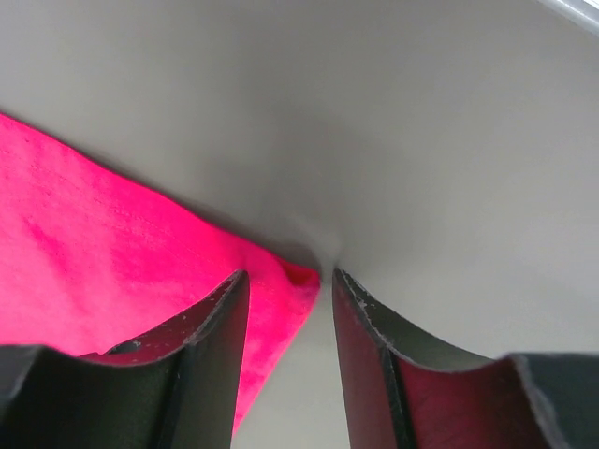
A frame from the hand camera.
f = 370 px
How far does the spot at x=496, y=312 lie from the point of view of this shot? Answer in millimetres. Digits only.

146

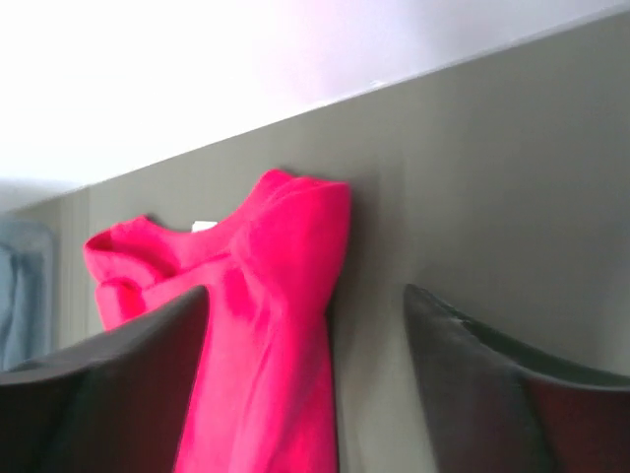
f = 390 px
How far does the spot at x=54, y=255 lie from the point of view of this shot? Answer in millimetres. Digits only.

413

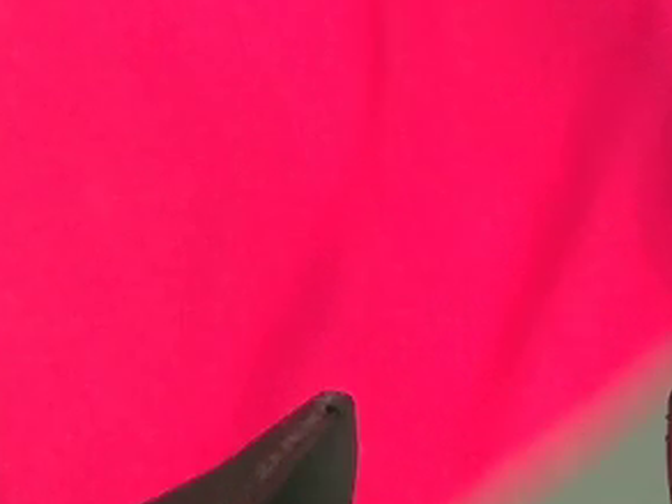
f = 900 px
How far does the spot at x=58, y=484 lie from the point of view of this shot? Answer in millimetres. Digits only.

344

